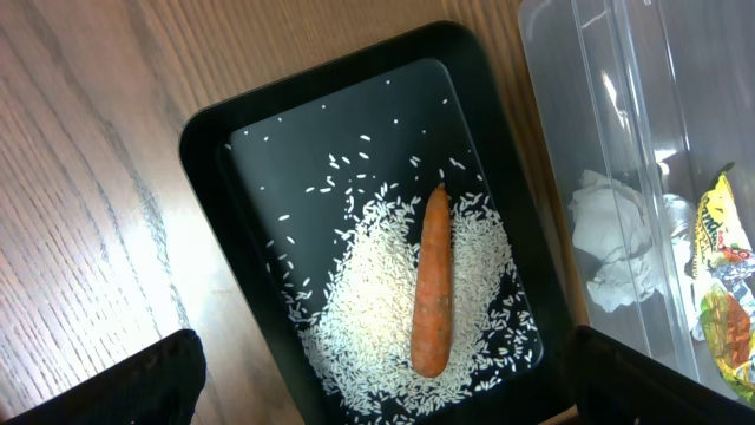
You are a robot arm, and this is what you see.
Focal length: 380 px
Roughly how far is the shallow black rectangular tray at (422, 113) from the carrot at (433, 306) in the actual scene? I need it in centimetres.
13.1
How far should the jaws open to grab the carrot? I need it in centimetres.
2.2
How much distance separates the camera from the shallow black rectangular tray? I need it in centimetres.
26.5
